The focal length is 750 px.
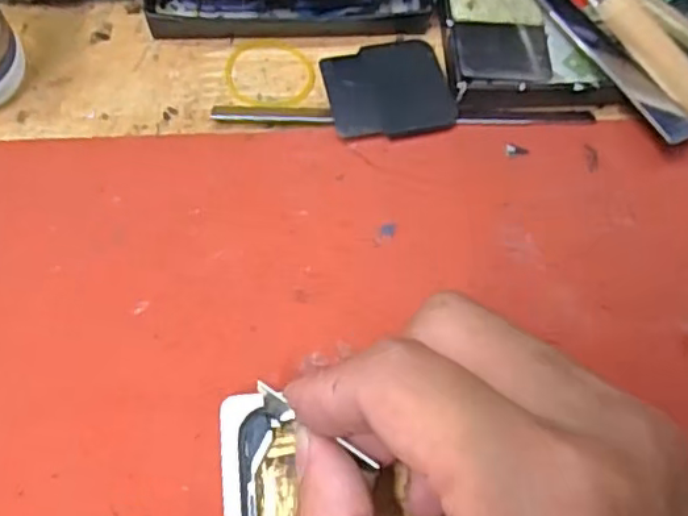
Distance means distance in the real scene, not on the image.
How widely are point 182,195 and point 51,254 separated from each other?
0.044 m

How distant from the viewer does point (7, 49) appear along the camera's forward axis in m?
0.229

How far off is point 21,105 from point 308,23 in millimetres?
102

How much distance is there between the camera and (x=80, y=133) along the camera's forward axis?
246 mm

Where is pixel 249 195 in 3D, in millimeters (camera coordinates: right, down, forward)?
(-31, -20, 242)

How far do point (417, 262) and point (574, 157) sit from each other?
0.217 ft

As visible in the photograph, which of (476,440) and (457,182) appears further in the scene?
(457,182)

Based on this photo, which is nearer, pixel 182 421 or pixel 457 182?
pixel 182 421

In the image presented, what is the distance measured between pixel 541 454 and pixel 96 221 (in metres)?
0.158

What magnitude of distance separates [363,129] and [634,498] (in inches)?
5.82

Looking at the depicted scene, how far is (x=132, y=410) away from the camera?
0.219 metres

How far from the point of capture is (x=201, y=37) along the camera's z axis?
26.0 centimetres

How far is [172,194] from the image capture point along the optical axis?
23.9 centimetres

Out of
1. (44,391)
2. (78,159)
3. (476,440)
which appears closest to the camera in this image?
(476,440)

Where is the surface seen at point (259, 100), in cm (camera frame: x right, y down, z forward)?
(-2.9, -5.4, 25.6)

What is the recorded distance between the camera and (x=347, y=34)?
0.875 ft

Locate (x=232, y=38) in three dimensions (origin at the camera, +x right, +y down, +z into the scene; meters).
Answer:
(-0.039, -0.077, 0.262)

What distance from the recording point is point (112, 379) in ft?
0.729

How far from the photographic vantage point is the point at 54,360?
22.1 centimetres

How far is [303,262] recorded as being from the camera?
0.237 m

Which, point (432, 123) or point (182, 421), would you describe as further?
point (432, 123)

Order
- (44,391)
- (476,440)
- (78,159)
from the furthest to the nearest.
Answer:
(78,159) > (44,391) > (476,440)

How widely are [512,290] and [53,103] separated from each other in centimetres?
16.4
